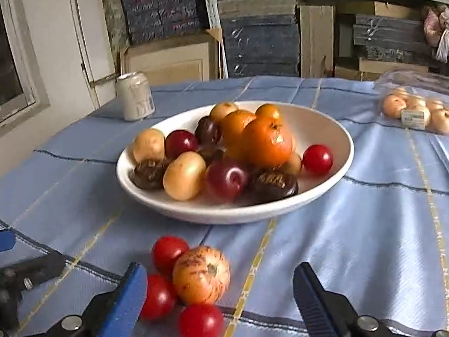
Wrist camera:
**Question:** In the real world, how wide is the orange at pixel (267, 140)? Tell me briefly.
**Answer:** Roughly 40 mm.

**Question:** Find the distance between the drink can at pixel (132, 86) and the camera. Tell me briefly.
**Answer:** 475 mm.

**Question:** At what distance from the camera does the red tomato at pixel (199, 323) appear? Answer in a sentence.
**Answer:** I'd say 151 mm.

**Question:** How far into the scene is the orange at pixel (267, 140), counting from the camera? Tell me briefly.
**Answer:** Looks like 227 mm.

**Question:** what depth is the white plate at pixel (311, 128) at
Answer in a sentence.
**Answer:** I'd say 334 mm.

